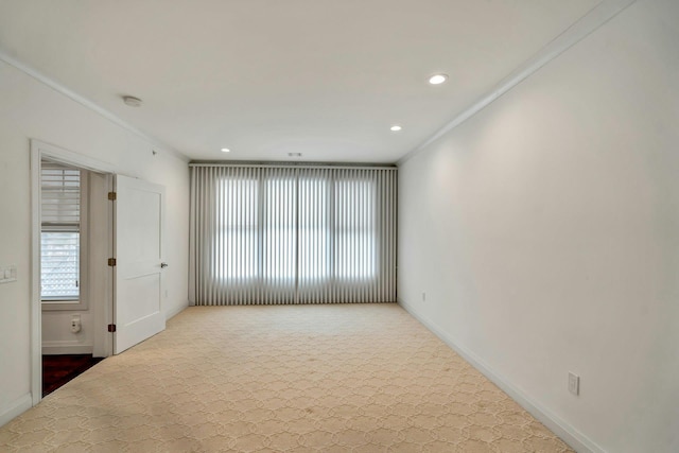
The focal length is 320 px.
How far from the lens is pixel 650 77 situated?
1651 mm

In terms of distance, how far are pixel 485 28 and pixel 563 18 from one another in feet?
1.47

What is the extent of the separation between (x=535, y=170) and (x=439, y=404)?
6.75ft

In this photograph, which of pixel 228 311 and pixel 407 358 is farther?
pixel 228 311

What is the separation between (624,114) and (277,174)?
16.7 ft

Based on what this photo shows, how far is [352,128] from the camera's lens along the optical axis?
405 cm

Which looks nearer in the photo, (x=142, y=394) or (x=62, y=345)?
(x=142, y=394)

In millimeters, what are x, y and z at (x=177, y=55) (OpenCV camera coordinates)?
(-1218, -1286, 2379)

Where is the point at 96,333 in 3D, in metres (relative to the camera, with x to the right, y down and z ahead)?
(-2.83, 1.25, 3.67)

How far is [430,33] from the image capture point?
2.09 metres

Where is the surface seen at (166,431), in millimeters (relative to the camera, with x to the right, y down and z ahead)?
(-1256, 1482, 2287)

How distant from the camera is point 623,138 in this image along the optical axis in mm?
1787

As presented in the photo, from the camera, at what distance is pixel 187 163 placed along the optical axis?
5773mm

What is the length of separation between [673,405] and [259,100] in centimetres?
362

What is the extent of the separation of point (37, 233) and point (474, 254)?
4.02m

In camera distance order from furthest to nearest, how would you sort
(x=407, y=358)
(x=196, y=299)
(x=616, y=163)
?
1. (x=196, y=299)
2. (x=407, y=358)
3. (x=616, y=163)

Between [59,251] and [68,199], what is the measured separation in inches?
25.3

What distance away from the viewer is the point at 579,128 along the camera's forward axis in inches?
81.4

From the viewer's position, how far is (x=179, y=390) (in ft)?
9.36

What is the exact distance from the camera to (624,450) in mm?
1766

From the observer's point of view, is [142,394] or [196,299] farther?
[196,299]

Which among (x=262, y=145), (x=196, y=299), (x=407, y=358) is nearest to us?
(x=407, y=358)

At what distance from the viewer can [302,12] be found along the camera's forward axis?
190 cm
